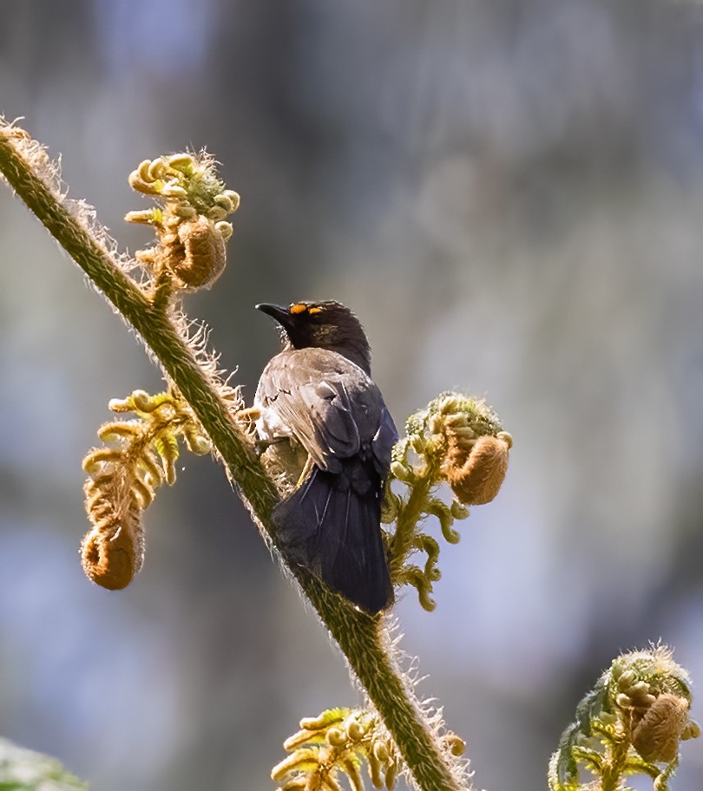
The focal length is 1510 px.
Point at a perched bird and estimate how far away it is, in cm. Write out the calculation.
Position in the image: (335, 449)
Edges: (309, 303), (353, 603)
Size in pixels = sqrt((353 - 309)^2 + (603 - 303)^2) = 303 px
True size ≈ 18.0 cm
Depth = focal length * true size / size in pixels = 1510 * 18.0 / 303 = 89.7 cm
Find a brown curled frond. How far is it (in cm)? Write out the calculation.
Position in the image: (131, 480)
Edges: (95, 581), (164, 394)
Size in pixels = sqrt((164 - 95)^2 + (581 - 394)^2) = 199 px
True size ≈ 9.2 cm
Depth = focal length * true size / size in pixels = 1510 * 9.2 / 199 = 69.8 cm
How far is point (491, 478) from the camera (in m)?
0.683
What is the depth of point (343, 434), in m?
0.904
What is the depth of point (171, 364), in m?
0.682
